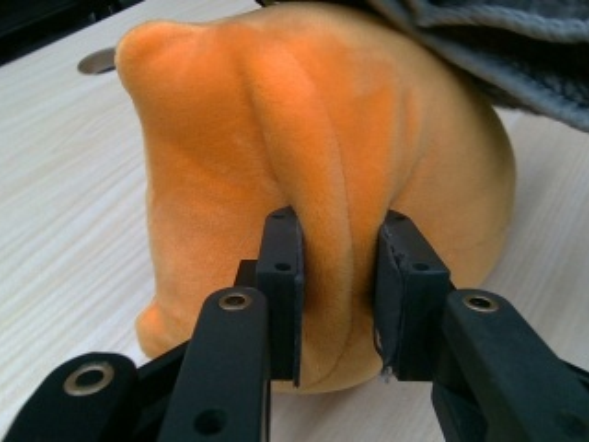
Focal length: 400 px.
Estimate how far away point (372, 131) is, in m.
0.118
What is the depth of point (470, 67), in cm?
12.8
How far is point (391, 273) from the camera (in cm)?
8.3
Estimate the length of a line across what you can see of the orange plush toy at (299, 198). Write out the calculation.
Actual size ≈ 13.2 cm
Endpoints: (148, 210), (513, 183)
Size in the image = √((513 − 148)² + (210 − 183)²) = 366 px
